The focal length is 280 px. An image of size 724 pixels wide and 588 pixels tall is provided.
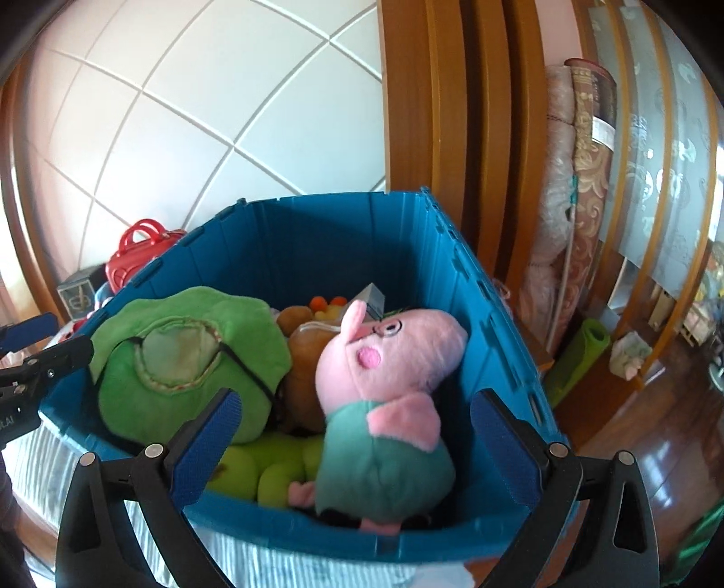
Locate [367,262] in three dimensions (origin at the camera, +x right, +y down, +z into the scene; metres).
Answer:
(0.024, -0.101, 0.605)

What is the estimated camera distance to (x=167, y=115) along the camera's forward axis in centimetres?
53.1

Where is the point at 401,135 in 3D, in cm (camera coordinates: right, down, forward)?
(11.3, -43.5, 59.8)

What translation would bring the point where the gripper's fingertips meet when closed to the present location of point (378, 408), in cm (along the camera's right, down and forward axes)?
(1.4, 3.1, 5.0)

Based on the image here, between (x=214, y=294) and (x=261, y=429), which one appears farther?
(x=214, y=294)

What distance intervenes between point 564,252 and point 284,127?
39.04 inches

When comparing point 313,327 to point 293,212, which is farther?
point 293,212

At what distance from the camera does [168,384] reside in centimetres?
20.2

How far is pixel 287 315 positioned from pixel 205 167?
0.666 m

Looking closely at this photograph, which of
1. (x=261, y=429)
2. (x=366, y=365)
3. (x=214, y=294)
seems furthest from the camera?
(x=214, y=294)

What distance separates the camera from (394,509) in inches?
5.72

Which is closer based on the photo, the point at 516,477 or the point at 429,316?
the point at 516,477

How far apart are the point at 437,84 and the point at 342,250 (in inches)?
19.21

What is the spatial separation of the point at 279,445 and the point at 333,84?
0.821m

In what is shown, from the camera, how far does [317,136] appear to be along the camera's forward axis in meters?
0.668

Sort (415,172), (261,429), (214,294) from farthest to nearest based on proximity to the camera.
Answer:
(415,172)
(214,294)
(261,429)

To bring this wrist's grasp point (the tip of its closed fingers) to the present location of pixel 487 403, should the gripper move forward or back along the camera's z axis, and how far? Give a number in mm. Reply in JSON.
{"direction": "back", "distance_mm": 36}

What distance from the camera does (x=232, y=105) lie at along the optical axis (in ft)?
1.867

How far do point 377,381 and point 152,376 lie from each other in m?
0.203

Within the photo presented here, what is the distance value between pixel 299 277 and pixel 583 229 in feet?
3.135

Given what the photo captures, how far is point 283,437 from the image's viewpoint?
243 millimetres

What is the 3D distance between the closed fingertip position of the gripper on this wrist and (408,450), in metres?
0.072

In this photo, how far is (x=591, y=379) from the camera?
0.849 metres

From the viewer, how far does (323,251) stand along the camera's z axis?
60.0cm

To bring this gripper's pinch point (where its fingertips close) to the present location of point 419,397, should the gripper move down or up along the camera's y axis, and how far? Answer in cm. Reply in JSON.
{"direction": "down", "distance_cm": 2.6}

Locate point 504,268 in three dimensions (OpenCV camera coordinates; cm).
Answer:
(49.2, -13.3, 82.9)

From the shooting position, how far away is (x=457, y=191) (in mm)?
662
